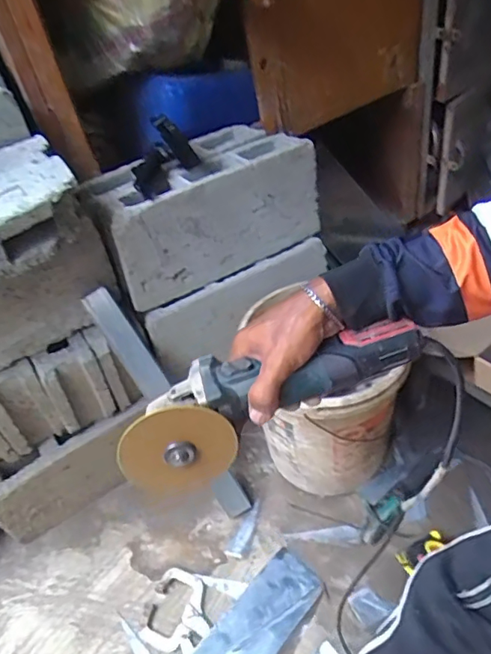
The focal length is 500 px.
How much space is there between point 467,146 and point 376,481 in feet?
3.243

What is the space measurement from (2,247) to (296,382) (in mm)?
450

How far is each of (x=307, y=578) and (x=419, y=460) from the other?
666 mm

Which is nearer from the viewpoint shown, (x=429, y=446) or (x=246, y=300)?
(x=246, y=300)

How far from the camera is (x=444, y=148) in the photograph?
4.628 ft

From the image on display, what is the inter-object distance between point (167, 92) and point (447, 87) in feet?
2.538

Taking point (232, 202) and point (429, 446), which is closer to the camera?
point (232, 202)

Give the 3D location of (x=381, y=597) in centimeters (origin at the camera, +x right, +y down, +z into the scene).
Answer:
(23.1, 46.0, 88.9)

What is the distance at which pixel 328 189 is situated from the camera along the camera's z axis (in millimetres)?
1553

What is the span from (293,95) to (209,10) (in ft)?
0.952

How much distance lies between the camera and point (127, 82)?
967 mm

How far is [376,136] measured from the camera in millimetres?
1346

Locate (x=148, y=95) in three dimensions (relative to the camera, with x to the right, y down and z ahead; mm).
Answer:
(-217, -519, 1085)

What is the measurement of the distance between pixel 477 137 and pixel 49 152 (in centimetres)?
122.2

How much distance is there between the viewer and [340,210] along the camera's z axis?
5.321 feet

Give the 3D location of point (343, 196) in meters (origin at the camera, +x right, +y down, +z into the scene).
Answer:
(0.314, -0.422, 1.591)

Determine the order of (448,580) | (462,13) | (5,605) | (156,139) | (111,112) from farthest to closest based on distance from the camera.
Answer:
(462,13) > (111,112) > (5,605) > (156,139) > (448,580)

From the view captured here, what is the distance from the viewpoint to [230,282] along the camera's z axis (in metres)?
0.943

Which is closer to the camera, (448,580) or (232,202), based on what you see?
(448,580)

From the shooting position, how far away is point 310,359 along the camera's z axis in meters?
0.456

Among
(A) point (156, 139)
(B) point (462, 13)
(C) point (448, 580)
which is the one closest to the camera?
(C) point (448, 580)

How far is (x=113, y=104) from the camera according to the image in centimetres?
104.7

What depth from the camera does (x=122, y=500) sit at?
3.501ft
